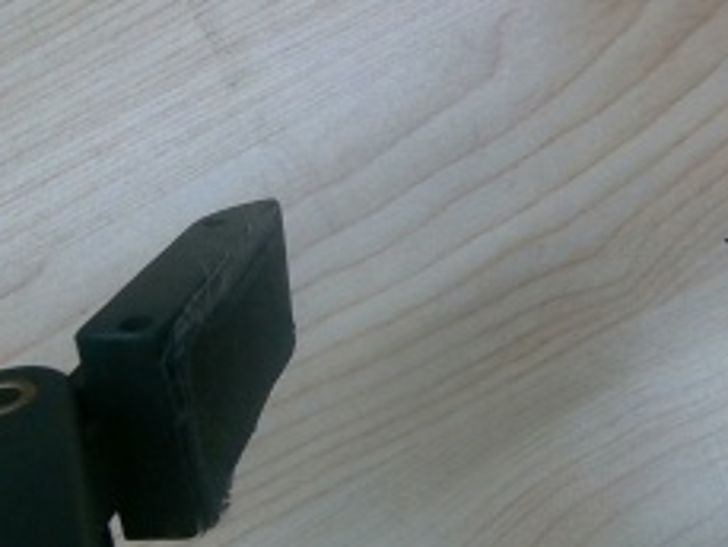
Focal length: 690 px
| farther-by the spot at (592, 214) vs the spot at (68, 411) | 9.2cm |
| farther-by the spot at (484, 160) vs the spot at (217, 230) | 7.0cm |
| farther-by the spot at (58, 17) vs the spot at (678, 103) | 3.2cm |
